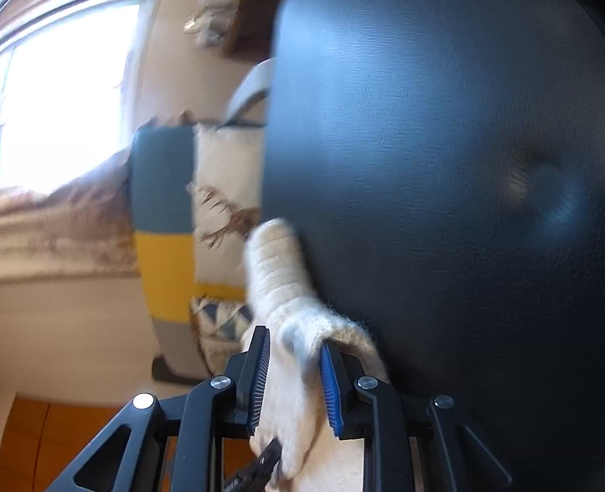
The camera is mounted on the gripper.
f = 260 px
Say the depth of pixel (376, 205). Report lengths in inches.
It's about 4.2 inches away.

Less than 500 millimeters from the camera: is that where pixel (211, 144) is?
no

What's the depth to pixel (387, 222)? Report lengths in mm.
Roughly 101 millimeters.

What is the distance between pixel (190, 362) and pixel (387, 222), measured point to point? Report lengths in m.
Straight line: 1.247 meters.

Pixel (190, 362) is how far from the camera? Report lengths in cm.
105.5 centimeters, roughly.

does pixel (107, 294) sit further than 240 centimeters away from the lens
no

